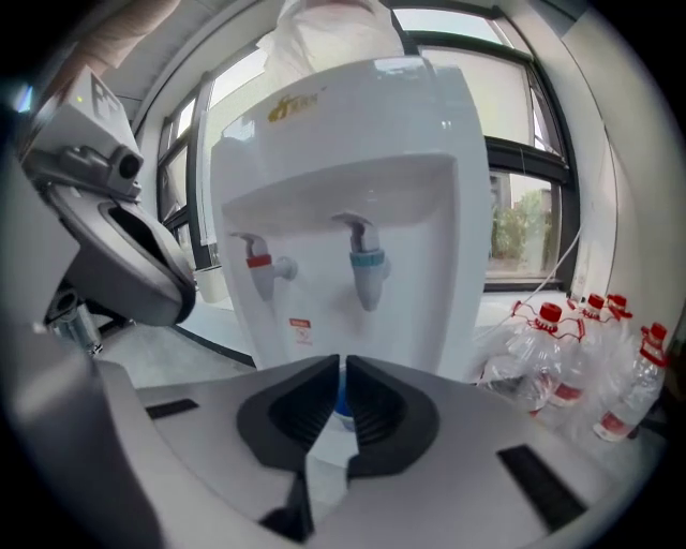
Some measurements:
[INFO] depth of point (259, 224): 0.182 meters
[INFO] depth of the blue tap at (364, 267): 0.116 meters
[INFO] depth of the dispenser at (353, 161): 0.109 meters
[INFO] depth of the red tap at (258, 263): 0.146 meters
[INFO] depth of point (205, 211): 1.044 meters
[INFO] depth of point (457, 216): 0.103 meters
